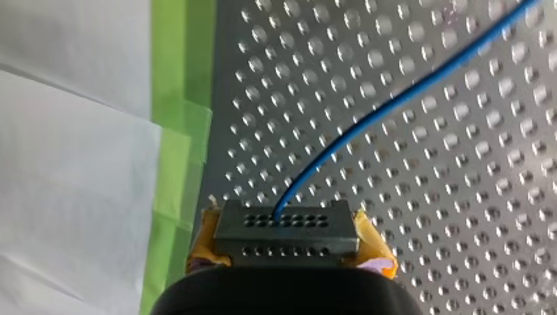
Find the real distance, not the image one, between the point at 113,183 and the dark grey rectangular connector at 287,230.
a: 19.0 cm
b: 12.3 cm
c: 7.9 cm
d: 29.3 cm
-> d
Report the depth value at the dark grey rectangular connector at 287,230.
a: 47.9 cm
b: 97.2 cm
c: 23.6 cm
d: 11.7 cm
-> d
is the point at 37,38 behind the point at 390,55 depth-wise
a: No
b: Yes
-> b
Let me know the depth of the point at 72,141.
a: 9.0 cm
b: 18.1 cm
c: 36.3 cm
-> c
From the camera, how far is the point at 101,240?
a: 12.0 cm
b: 40.1 cm
c: 17.9 cm
d: 26.8 cm
-> b
